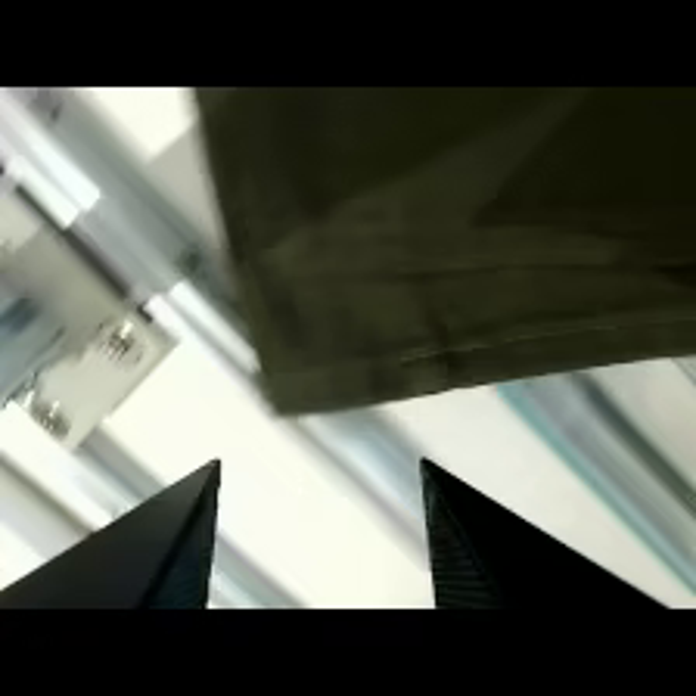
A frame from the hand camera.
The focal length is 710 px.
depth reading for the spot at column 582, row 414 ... 24.3 centimeters.
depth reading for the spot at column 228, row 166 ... 22.3 centimeters.
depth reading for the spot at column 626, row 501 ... 25.9 centimeters.
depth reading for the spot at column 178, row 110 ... 22.2 centimeters.
